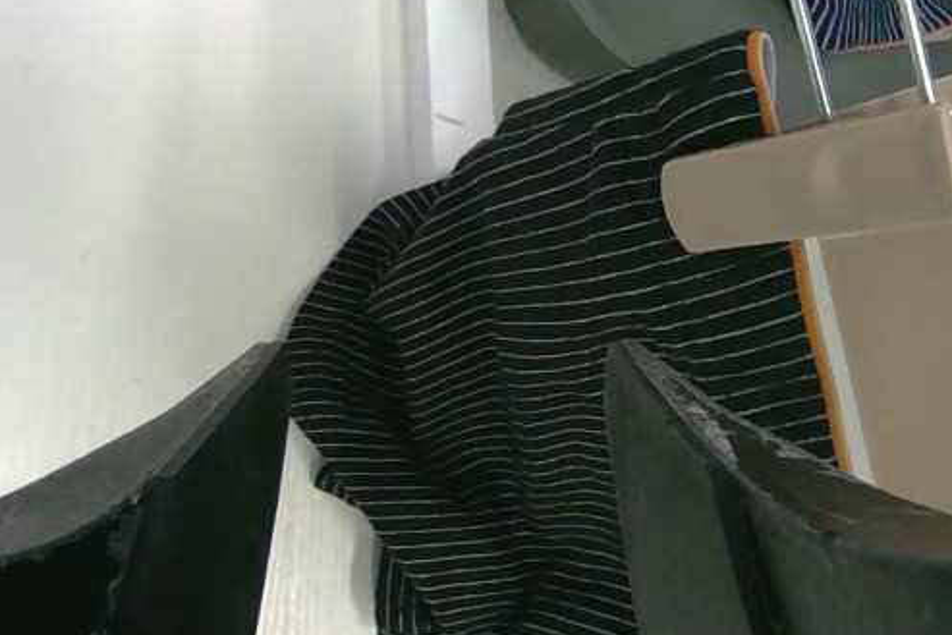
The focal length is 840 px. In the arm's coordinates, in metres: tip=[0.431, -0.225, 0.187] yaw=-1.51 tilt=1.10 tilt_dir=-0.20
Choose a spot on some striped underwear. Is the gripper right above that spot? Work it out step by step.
Striped underwear: pixel (516, 265)
Spot straight below the gripper: (239, 376)
Offset right in the image ≈ 0.043 m
Offset up in the image ≈ 0.025 m
Image right, in the arm's axes = (cos(yaw), sin(yaw)) = (cos(-1.51), sin(-1.51)) = (0.061, -0.998)
Image up, in the arm's axes = (-sin(yaw), cos(yaw)) = (0.998, 0.061)
Move = offset right * image right + offset up * image up = 0.043 * (0.061, -0.998) + 0.025 * (0.998, 0.061) = (0.028, -0.041) m
Target = tip + move = (0.431, -0.225) + (0.028, -0.041) = (0.459, -0.266) m
Length of the move = sqrt(0.028^2 + (-0.041)^2) = 0.050 m
Lined up (within 0.02 m)? 0.050 >= 0.02, so no
